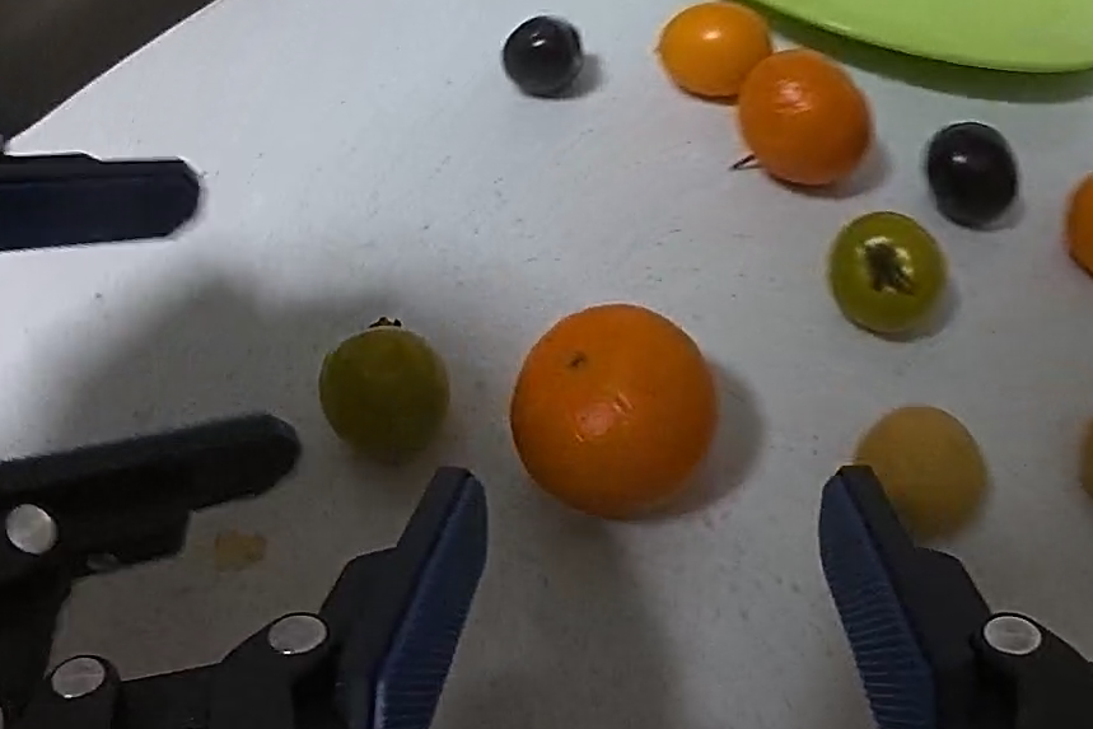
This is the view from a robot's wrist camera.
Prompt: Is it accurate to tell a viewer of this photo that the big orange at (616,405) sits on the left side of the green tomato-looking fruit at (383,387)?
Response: No.

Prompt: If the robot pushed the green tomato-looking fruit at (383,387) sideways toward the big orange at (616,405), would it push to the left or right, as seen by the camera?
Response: Right.

